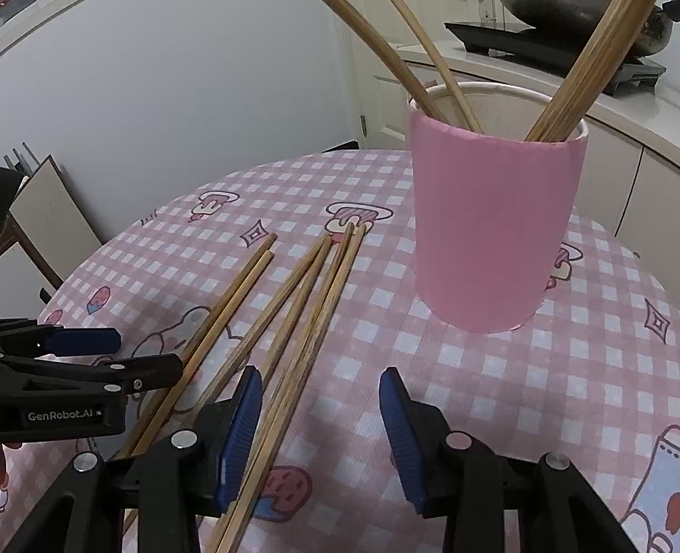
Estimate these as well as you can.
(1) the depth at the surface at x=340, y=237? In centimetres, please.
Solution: I'd estimate 24.6 centimetres.
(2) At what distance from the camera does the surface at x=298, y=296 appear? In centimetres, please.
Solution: That's 20.8 centimetres.
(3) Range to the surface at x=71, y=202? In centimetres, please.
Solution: Roughly 105.6 centimetres.
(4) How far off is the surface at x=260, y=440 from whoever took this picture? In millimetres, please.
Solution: That's 146 millimetres.
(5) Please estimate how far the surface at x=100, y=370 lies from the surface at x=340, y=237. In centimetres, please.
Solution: The distance is about 17.8 centimetres.
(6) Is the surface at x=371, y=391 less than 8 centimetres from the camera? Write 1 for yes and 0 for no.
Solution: 0
